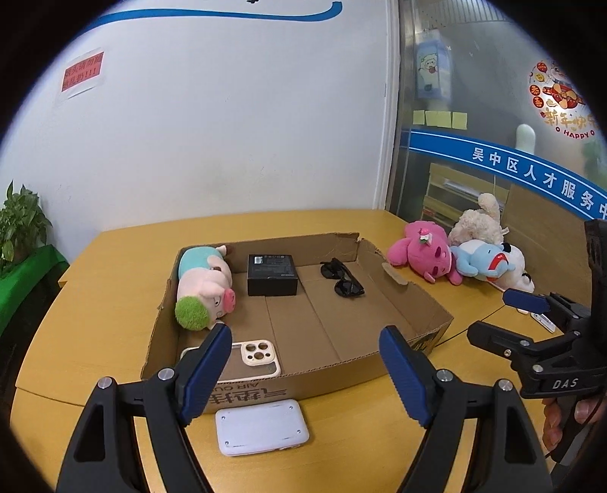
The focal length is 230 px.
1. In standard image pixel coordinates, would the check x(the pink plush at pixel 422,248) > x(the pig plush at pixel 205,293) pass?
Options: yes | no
yes
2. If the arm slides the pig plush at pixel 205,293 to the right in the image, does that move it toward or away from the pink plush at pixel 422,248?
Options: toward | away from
toward
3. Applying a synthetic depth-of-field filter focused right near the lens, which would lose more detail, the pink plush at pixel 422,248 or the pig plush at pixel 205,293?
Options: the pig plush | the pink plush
the pink plush
